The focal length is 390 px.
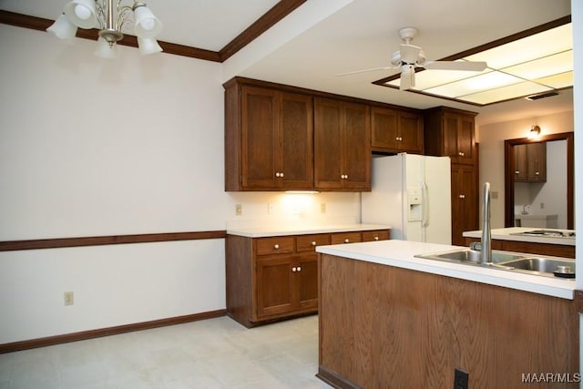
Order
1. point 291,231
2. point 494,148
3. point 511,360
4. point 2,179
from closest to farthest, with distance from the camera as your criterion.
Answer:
1. point 511,360
2. point 2,179
3. point 291,231
4. point 494,148

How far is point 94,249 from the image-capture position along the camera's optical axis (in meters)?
3.26

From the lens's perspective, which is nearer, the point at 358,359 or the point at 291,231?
the point at 358,359

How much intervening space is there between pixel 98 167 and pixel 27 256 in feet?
2.84

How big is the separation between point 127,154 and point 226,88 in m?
1.15

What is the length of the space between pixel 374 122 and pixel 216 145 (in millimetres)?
1921

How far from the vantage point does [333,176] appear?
4250 millimetres

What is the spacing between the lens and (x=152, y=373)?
2.55 meters

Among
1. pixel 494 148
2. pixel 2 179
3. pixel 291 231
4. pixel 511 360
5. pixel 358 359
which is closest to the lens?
pixel 511 360

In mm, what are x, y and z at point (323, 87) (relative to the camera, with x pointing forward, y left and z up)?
(3969, -329, 1095)

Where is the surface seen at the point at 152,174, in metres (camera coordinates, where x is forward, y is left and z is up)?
(3.52, 1.26, 0.18)

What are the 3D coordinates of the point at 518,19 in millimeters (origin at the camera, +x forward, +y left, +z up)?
(2504, -1460, 1124)

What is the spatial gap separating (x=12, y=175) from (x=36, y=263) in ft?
2.31

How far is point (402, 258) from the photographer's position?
6.61 feet

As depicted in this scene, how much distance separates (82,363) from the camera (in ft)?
8.95

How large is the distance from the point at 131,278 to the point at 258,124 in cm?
180

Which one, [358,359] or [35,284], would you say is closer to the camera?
[358,359]

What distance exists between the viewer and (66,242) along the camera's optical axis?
10.3ft

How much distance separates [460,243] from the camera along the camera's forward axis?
5.07 m

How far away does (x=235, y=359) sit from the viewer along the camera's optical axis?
9.12 feet

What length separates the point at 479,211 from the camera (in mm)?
5969

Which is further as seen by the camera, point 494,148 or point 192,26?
point 494,148

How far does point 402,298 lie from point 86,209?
262 cm
